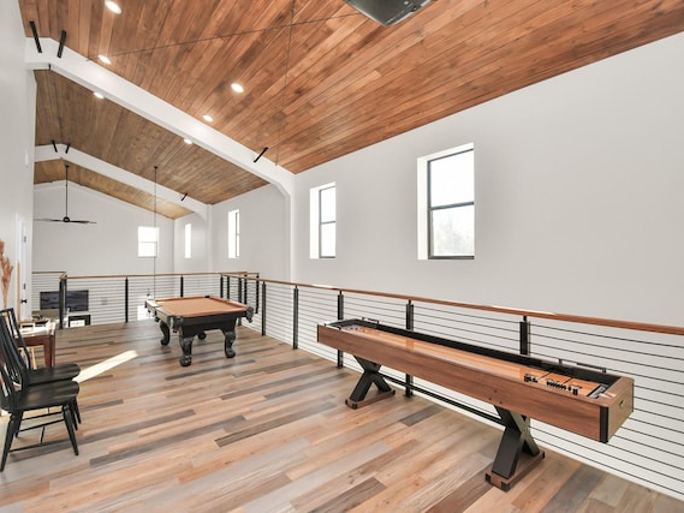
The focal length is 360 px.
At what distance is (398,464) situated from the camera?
2.37 meters

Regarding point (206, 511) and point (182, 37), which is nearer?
point (206, 511)

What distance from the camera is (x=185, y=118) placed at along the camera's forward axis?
587cm

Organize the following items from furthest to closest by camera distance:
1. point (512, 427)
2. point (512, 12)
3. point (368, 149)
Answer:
point (368, 149) > point (512, 12) > point (512, 427)

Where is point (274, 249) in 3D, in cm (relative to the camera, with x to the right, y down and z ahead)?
(-149, -16, 784)

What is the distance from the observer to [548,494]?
212 centimetres

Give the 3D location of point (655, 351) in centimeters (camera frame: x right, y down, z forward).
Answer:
(252, 76, 290)

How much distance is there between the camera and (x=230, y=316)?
14.5 ft

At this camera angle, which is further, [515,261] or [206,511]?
[515,261]

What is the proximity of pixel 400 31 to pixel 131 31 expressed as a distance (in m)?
3.23

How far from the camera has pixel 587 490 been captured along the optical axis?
215 centimetres

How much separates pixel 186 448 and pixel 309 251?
4.51 m

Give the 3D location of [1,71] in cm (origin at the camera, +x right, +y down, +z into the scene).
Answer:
(-305, -166, 315)

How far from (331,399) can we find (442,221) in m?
2.56

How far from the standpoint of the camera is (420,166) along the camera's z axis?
15.2 ft

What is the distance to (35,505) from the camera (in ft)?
6.38

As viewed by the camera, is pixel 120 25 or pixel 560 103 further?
pixel 120 25

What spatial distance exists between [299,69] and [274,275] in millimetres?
4617

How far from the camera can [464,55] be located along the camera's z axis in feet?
10.8

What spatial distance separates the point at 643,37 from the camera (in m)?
2.71

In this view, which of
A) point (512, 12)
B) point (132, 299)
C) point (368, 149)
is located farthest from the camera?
point (132, 299)

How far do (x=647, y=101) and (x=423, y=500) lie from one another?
329cm

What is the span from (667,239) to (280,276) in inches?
242
